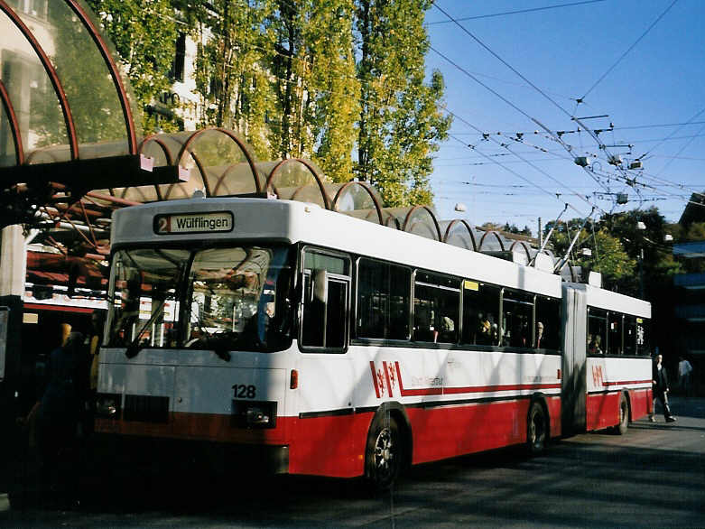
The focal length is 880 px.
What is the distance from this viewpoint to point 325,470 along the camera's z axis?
28.3 feet

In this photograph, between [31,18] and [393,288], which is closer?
[393,288]

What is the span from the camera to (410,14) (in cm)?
2839

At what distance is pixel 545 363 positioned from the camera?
48.7 feet

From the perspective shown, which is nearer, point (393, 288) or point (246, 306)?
point (246, 306)

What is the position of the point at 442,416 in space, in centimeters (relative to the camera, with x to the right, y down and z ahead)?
(114, 192, 1117)

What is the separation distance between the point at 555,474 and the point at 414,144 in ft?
57.6

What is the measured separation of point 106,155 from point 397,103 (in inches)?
687

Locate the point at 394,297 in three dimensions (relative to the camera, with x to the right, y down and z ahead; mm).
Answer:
(480, 381, 10227)

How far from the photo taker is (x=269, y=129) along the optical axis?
2601 centimetres

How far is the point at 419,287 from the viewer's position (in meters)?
10.8

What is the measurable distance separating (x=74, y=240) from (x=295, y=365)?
11.6 meters

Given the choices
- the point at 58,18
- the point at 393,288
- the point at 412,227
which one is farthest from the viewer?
the point at 412,227

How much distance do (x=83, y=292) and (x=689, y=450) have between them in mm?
12281

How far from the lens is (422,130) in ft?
93.1

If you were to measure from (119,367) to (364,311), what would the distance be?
2630 millimetres

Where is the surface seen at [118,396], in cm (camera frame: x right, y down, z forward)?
(-233, 132, 878)

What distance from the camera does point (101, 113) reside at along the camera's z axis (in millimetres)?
14230

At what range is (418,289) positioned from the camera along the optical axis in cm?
1083

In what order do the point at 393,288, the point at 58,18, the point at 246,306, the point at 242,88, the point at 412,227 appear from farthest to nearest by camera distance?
the point at 242,88 → the point at 412,227 → the point at 58,18 → the point at 393,288 → the point at 246,306

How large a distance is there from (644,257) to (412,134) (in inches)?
1907

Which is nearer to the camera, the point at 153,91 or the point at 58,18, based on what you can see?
the point at 58,18

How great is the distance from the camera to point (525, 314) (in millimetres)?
14152
